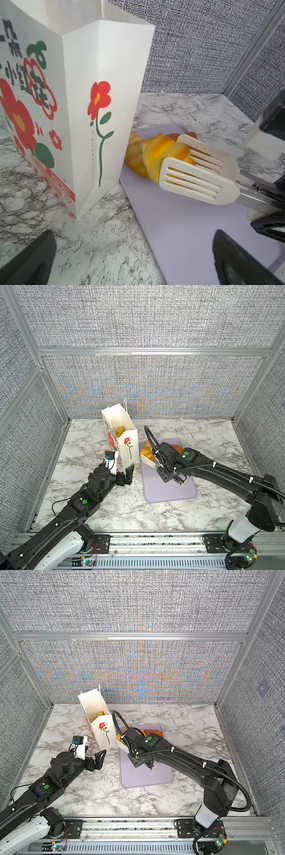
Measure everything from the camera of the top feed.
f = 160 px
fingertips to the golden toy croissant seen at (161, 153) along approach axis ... 0.120 metres.
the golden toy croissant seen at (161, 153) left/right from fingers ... Right: 0.040 metres.
